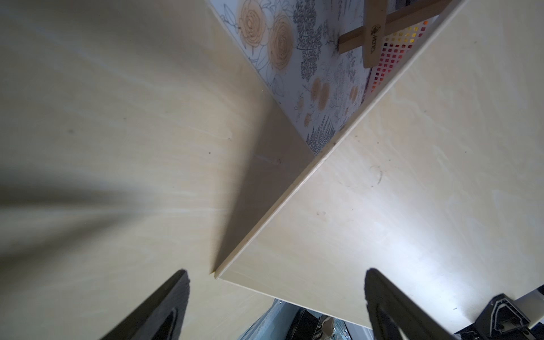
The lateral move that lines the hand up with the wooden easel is 12.9 cm right.
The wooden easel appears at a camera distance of 22.5 cm.
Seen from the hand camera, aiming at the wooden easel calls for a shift up.
